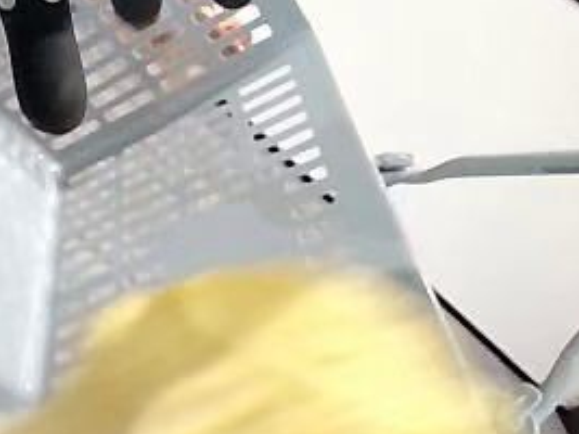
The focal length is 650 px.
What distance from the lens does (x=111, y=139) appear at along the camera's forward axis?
1.290 ft

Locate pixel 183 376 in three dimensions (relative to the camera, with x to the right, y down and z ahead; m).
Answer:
(-0.023, 0.034, 0.143)

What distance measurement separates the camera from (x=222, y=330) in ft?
0.487

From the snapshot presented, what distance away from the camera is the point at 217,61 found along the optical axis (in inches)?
14.85

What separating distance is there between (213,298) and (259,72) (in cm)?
24.7

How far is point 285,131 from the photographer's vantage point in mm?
356

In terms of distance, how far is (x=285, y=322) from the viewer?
14.8cm

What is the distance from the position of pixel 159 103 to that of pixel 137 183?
52 mm

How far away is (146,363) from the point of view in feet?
0.482

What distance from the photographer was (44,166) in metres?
0.378

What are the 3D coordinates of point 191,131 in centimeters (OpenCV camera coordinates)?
(-5.8, -5.1, 38.2)

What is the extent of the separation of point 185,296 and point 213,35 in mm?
244

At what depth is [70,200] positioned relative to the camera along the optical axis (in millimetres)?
382

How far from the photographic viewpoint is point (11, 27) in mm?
132

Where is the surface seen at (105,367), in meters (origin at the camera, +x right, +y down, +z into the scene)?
(-0.043, 0.035, 0.151)
